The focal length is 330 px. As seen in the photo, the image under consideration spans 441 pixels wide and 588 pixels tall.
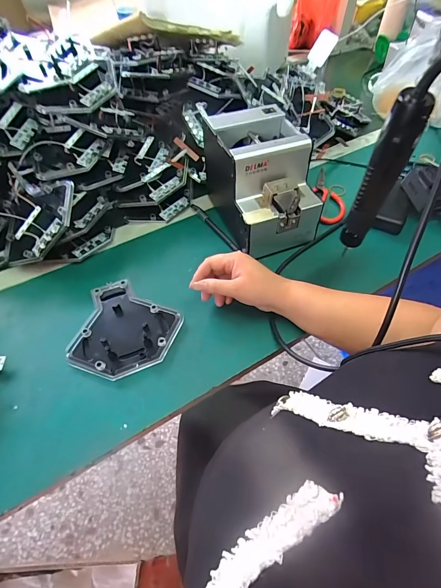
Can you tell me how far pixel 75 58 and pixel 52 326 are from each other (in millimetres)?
427

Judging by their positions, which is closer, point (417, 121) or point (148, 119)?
point (417, 121)

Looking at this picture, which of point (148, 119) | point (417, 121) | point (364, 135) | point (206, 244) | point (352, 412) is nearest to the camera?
point (352, 412)

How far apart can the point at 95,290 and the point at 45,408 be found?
174 mm

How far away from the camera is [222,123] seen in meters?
0.527

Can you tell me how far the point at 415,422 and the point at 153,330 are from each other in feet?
1.141

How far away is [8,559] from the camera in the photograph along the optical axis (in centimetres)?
89.4

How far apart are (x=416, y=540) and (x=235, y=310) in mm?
360

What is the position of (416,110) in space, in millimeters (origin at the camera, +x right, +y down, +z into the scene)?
(190, -175, 318)

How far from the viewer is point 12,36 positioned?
599 mm

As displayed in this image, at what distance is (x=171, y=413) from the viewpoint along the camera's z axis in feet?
1.300

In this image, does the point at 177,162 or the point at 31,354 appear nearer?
the point at 31,354

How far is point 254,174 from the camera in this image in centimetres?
48.7

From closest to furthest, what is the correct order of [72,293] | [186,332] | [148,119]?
[186,332] < [72,293] < [148,119]

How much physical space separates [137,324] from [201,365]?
0.359ft

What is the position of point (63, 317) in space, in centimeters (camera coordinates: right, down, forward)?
(-22.1, 3.5, 48.5)

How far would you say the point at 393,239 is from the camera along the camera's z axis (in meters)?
0.567

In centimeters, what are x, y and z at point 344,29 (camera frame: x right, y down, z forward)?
(50.8, -106.8, 138.2)

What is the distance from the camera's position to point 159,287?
50.9 centimetres

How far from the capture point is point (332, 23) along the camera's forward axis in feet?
4.232

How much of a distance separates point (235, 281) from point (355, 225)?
180 millimetres

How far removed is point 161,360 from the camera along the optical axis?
16.99 inches

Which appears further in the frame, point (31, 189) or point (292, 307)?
point (31, 189)
